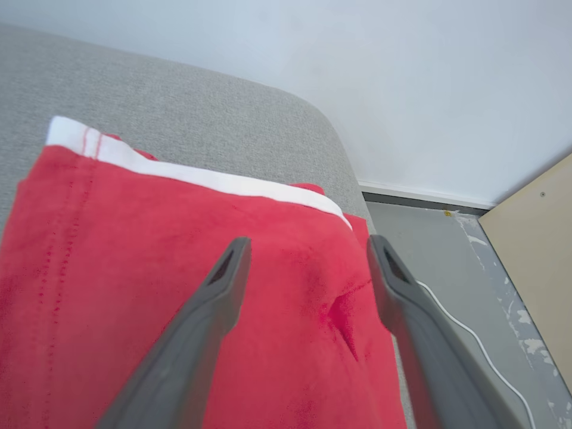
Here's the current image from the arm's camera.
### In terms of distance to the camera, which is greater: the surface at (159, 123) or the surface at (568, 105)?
It's the surface at (568, 105).

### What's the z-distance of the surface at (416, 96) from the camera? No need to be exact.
0.55 metres from the camera.

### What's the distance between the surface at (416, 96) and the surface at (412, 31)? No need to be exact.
It's about 0.12 metres.

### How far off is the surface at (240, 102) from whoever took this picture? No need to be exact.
Close to 0.34 metres.

